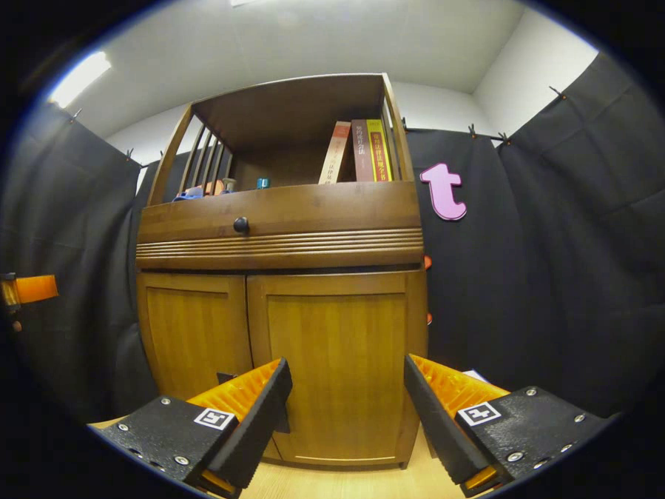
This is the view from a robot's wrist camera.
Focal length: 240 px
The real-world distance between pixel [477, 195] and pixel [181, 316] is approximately 109.1 centimetres.
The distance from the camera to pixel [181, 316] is 35.7 centimetres.
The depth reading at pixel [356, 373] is 32.7 centimetres.
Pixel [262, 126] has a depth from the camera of 68.1 centimetres.
